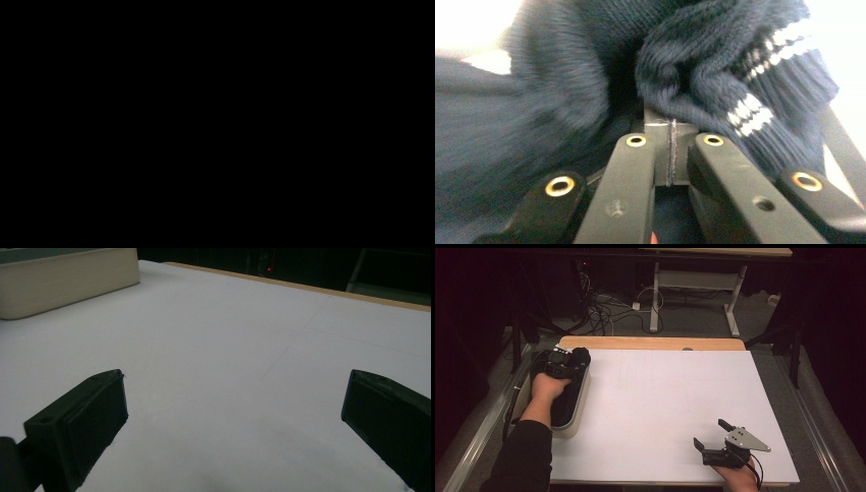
Input: When you look at this picture and think about how far things are from the camera, which would you say is nearer, the white table at <229, 334> or the point at <231, 293>? Tell me briefly.
Output: The white table at <229, 334>, it seems.
Input: Compare the point at <80, 392> with the point at <128, 325>: which one is closer to the camera? Answer in a sentence.
Output: The point at <80, 392> is nearer.
Input: Depth to the point at <384, 452>, please. Answer in mm. Tell me briefly.
Output: 73 mm, roughly.
Input: Which of the point at <63, 474> and the point at <21, 363> is at the greater distance from the camera? Tell me briefly.
Output: The point at <21, 363>, by depth.
Input: Tell me the distance between the camera and the point at <33, 468>. Answer in mm. Answer in a sentence.
Output: The point at <33, 468> sits about 55 mm away.
Input: Distance of the point at <21, 363> relative to the white table at <229, 334>? Answer in mm. Tell me briefly.
Output: Roughly 232 mm in a straight line.
